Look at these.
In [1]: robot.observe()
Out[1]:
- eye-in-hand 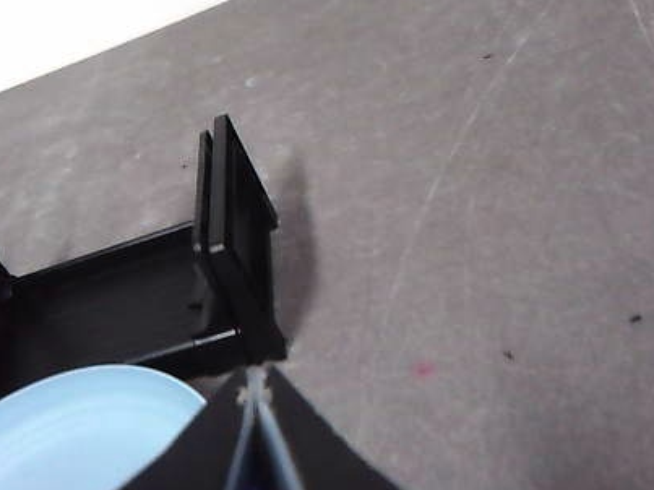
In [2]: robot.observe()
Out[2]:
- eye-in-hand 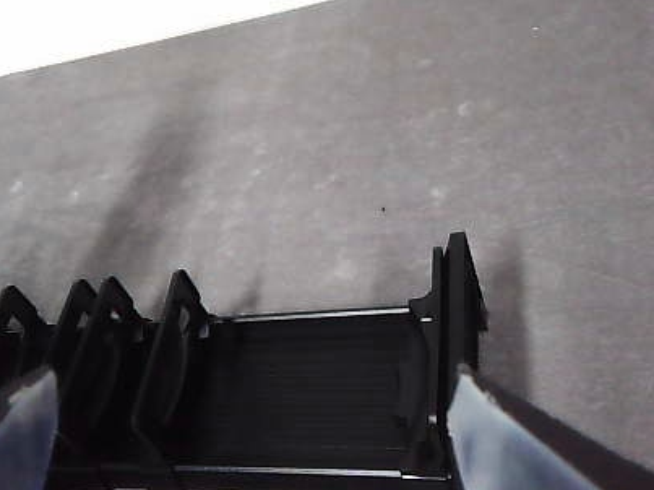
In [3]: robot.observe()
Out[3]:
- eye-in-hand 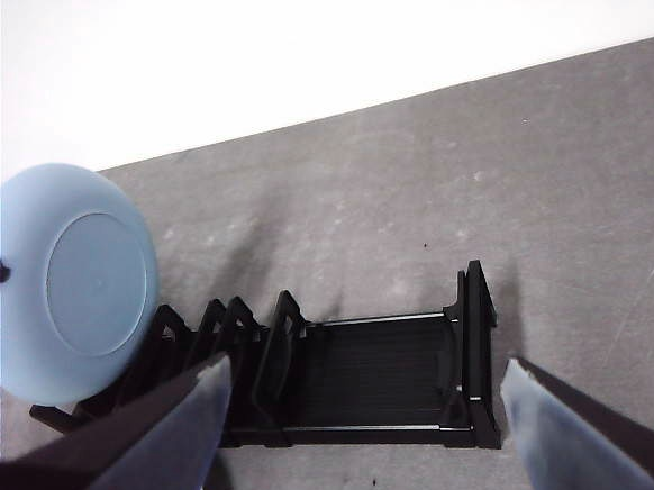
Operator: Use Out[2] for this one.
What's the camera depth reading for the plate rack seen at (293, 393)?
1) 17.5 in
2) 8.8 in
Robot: 1)
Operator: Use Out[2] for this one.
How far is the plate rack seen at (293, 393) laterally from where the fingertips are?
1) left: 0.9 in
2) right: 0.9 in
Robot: 2)
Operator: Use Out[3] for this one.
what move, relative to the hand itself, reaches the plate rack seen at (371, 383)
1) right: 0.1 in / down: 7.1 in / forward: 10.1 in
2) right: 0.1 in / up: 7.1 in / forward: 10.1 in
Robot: 1)
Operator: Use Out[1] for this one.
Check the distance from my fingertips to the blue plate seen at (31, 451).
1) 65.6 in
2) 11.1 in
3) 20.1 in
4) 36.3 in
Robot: 2)
